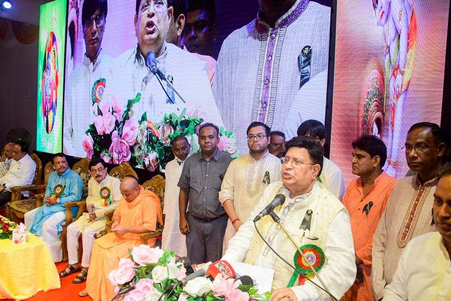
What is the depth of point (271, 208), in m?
1.569
